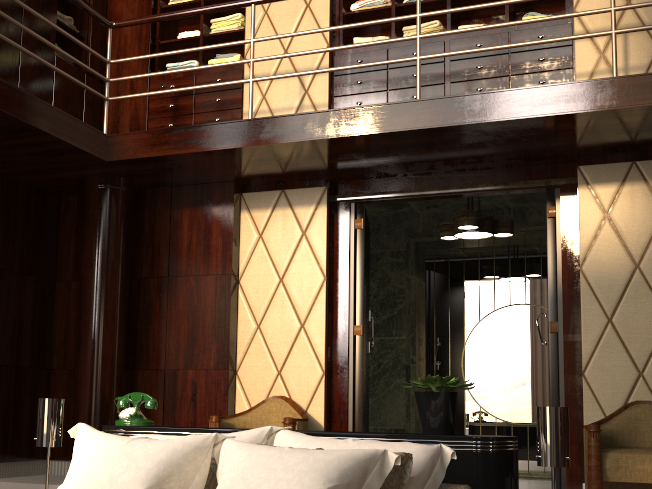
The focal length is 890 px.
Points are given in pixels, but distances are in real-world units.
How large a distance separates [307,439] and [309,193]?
9.82 ft

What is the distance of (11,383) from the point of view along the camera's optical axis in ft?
18.2

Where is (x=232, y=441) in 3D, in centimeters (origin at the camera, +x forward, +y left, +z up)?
(251, 27, -57)

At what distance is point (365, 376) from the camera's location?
227 inches

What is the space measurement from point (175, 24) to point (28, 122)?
2.29 m

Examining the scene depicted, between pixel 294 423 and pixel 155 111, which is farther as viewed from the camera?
pixel 155 111

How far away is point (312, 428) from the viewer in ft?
17.6

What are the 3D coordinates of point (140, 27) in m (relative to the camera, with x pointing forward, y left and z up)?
(6.38, 1.33, 1.55)

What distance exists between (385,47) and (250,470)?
12.9 feet

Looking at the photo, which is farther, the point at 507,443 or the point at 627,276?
the point at 627,276

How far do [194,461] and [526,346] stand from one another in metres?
4.83

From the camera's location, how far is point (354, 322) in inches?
220

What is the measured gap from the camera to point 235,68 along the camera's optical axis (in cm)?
608

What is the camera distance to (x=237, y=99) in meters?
6.02

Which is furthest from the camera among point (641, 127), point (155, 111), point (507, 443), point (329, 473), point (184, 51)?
point (155, 111)

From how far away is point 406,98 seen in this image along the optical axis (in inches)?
221

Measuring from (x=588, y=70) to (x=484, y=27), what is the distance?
849mm

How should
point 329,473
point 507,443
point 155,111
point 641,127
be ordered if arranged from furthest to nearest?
point 155,111 → point 641,127 → point 507,443 → point 329,473

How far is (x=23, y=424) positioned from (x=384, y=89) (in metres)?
3.17

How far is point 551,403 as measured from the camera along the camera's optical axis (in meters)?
5.11

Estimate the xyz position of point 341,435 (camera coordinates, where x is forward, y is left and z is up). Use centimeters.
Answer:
(300, -5, -65)

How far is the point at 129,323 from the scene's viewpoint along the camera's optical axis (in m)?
5.81

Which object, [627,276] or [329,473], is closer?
[329,473]
